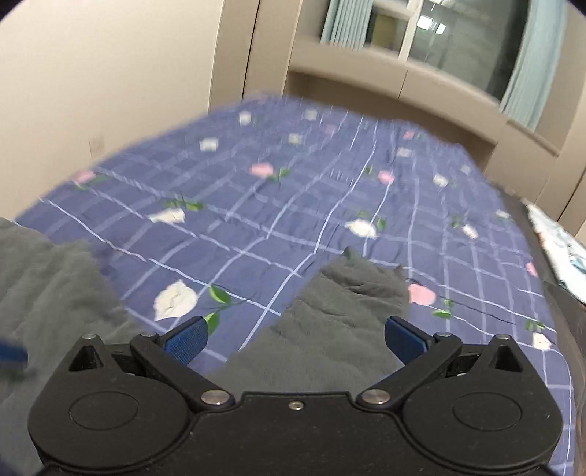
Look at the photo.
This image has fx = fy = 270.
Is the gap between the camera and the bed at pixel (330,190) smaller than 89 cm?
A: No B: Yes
B
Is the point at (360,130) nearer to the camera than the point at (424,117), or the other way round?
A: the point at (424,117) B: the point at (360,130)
B
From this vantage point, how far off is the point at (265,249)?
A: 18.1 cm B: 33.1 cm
B
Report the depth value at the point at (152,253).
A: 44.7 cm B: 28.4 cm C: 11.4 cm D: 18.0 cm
B
